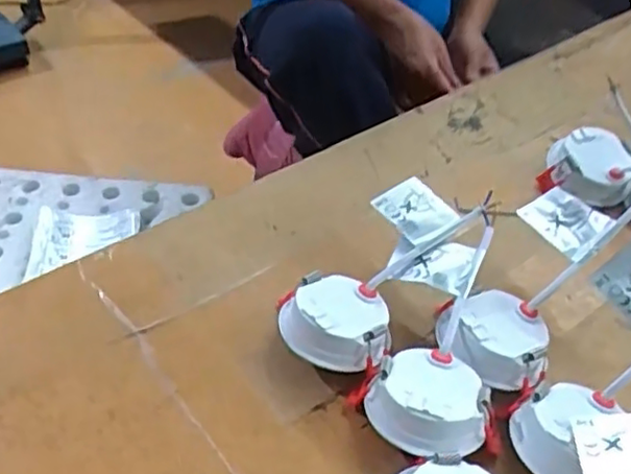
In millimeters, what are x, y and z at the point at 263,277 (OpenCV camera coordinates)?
(-37, 28, 492)

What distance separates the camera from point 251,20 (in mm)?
945

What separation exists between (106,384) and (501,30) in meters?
1.284

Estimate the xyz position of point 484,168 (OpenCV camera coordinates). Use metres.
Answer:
(0.147, -0.059, 0.601)

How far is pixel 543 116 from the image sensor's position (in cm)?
65.3

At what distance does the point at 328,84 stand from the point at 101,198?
48.2cm

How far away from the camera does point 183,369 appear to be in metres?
0.426

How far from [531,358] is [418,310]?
0.254ft

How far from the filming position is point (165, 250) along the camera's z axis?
1.646ft

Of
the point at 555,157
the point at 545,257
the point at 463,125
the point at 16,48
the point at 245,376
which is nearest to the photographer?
the point at 245,376

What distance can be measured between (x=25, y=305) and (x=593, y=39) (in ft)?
2.136

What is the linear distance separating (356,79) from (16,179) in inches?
24.50

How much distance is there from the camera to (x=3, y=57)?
215.2 centimetres

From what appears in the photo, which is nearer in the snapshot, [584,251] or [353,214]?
[584,251]

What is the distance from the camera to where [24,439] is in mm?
395

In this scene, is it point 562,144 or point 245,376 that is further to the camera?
point 562,144

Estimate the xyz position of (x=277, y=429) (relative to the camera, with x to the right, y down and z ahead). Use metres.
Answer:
(-0.022, 0.113, 0.406)

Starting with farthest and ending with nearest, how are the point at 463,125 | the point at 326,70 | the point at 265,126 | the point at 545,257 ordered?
the point at 265,126 > the point at 326,70 > the point at 463,125 > the point at 545,257

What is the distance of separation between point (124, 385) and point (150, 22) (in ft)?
8.137

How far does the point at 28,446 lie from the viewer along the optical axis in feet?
1.284

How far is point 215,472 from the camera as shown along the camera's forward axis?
383mm

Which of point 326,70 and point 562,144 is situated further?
point 326,70

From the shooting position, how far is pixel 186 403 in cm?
41.2
